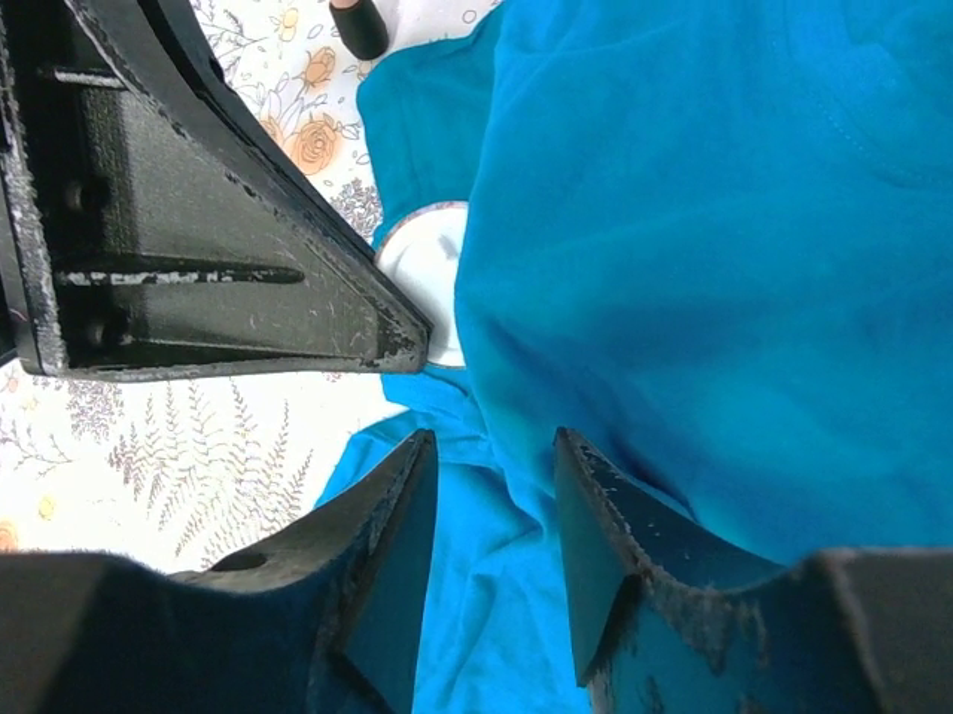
[INFO] the fabric at (791, 275) approach-axis distance ahead of gripper: 6.0 cm
[INFO] the fabric at (791, 275) offset left or right of the fingertips: 8.8 cm right
